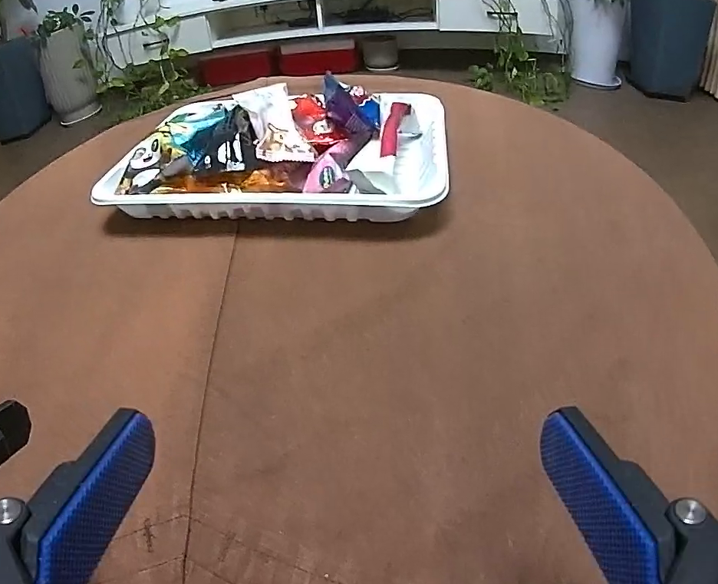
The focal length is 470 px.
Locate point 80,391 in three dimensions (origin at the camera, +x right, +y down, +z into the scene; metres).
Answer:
(-0.150, 0.056, 0.219)

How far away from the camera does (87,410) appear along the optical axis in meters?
0.210

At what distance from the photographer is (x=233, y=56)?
188.9 cm

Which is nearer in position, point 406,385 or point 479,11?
point 406,385

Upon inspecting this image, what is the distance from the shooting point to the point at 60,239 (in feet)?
1.099

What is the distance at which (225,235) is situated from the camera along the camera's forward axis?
0.314 m

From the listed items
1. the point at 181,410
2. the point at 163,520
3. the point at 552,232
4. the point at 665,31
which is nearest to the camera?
the point at 163,520

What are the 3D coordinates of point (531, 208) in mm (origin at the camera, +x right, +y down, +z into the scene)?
(123, -59, 315)

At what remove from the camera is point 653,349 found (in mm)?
214

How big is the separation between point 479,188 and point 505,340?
5.94 inches

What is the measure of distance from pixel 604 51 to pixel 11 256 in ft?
7.182

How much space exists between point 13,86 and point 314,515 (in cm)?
249.8

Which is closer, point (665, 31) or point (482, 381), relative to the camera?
point (482, 381)

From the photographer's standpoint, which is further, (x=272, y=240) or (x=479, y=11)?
(x=479, y=11)

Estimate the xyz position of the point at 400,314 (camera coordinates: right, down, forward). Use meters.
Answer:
(0.022, 0.012, 0.249)

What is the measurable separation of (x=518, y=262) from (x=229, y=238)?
190 millimetres

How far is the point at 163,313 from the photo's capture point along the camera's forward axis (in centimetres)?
26.0

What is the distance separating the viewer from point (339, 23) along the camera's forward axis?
1.779 m

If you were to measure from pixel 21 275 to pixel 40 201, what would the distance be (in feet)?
0.435

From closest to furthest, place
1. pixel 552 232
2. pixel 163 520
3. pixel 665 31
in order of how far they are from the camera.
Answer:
pixel 163 520 → pixel 552 232 → pixel 665 31

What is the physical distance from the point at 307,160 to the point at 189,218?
10.2 cm

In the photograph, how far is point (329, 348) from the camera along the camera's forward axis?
233 millimetres

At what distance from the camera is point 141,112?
1.778 m
